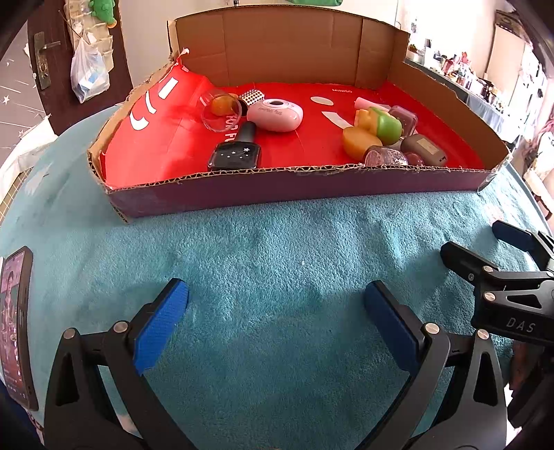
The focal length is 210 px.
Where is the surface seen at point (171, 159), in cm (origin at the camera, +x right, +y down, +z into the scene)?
(-8.2, -4.9, 15.2)

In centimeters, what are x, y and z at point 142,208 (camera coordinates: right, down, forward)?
(-8.7, -0.8, 12.2)

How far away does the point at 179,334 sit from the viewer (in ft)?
0.301

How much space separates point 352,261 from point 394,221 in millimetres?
50

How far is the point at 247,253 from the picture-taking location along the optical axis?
12.2cm

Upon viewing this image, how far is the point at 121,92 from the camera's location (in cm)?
83.2

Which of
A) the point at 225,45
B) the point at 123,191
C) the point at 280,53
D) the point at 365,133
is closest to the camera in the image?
the point at 123,191

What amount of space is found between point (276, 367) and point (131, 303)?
89mm

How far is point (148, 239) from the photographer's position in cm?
12.5

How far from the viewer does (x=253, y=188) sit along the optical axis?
0.118m

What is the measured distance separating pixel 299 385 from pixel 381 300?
0.056m

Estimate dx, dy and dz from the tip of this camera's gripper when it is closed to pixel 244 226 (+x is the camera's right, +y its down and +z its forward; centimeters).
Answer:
(-1.9, -3.2, 0.2)

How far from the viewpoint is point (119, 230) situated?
0.128 metres

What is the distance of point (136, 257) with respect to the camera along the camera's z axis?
11.6 centimetres

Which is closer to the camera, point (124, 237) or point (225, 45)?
point (124, 237)

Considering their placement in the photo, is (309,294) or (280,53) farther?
(280,53)

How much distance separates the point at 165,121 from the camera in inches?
6.75

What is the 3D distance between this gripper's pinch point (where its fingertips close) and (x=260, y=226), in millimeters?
33

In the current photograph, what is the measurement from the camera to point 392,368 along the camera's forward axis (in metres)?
0.080

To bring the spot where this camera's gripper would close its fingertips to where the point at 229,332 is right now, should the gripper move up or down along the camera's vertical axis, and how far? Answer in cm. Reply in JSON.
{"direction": "down", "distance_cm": 2.1}

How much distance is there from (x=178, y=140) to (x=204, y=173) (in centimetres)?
9.5

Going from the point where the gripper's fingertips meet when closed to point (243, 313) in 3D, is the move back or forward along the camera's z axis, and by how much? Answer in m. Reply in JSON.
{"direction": "back", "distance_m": 0.030}

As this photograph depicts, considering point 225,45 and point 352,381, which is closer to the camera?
point 352,381

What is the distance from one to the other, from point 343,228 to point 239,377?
0.348 ft

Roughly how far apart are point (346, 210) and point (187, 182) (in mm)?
103

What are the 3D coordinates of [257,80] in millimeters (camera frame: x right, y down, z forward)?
(-29, -222, 286)

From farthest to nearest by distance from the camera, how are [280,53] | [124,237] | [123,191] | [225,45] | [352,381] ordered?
1. [280,53]
2. [225,45]
3. [124,237]
4. [123,191]
5. [352,381]
